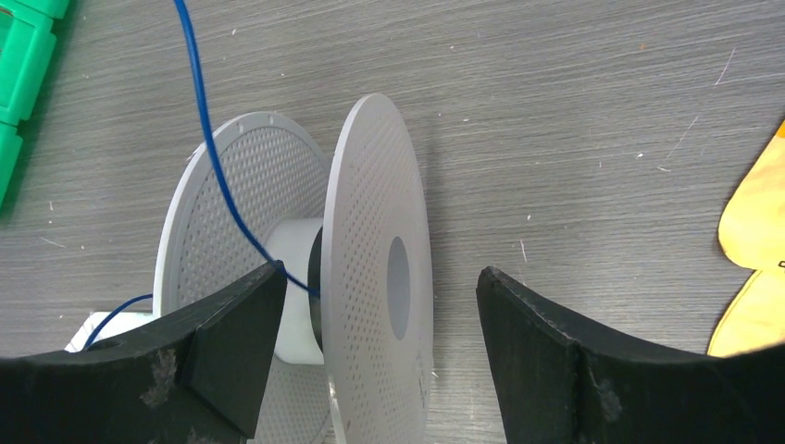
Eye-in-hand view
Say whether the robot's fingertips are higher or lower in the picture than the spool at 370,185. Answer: lower
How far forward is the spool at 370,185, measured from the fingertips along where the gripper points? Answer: 1.4 in
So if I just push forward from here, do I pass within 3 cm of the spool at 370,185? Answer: yes
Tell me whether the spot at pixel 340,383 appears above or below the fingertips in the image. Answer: below
